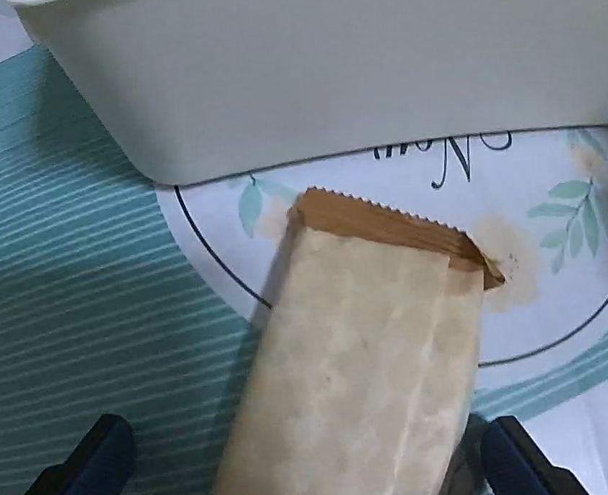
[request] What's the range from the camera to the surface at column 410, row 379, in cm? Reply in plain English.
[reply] Somewhere near 10.6 cm.
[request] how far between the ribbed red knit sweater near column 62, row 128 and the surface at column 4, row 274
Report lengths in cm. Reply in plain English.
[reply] The camera can't see the ribbed red knit sweater from here.
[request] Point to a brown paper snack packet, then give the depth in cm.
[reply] column 349, row 430, 10.0 cm
